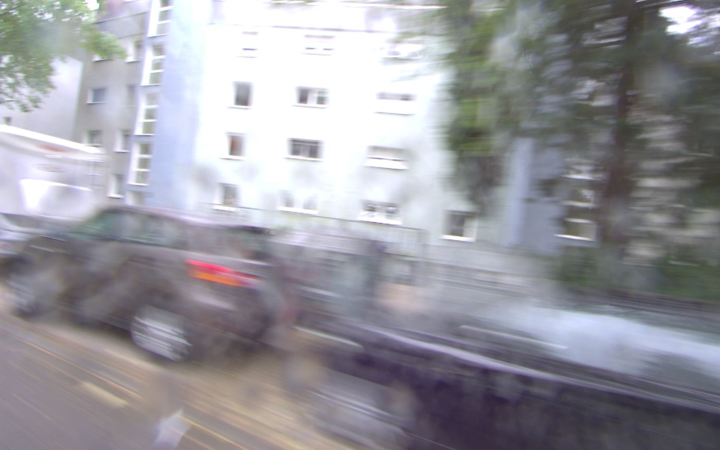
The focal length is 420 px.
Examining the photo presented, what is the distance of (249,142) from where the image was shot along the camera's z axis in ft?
76.9

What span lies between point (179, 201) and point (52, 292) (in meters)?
19.3

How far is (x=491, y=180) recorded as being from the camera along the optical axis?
39.7 feet

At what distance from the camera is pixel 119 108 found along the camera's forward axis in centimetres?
2741

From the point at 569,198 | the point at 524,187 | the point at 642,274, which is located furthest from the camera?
the point at 524,187

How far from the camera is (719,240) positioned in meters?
10.0

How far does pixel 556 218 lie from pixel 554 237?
86 cm

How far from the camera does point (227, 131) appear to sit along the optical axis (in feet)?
78.0

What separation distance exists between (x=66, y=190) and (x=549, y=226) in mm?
18527

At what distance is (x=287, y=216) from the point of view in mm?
22706

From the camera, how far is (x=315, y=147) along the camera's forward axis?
22932mm

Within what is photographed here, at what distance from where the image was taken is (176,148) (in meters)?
23.1

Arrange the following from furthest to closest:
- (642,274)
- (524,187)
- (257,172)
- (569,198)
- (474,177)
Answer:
(257,172), (524,187), (569,198), (474,177), (642,274)

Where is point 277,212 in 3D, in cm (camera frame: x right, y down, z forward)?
(-442, -64, 2285)

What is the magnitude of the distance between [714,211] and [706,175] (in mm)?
4980

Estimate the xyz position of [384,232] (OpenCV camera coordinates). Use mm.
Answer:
(1248, 363, 21704)

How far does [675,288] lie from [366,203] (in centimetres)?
1514

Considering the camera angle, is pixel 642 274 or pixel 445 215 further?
pixel 445 215

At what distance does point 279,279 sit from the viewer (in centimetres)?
493

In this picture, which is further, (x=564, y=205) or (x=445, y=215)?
(x=445, y=215)

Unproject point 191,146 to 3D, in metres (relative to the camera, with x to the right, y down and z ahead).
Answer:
(-9.30, -4.16, 23.82)

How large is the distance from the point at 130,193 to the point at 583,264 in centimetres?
2383

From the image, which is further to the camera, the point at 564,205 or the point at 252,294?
the point at 564,205
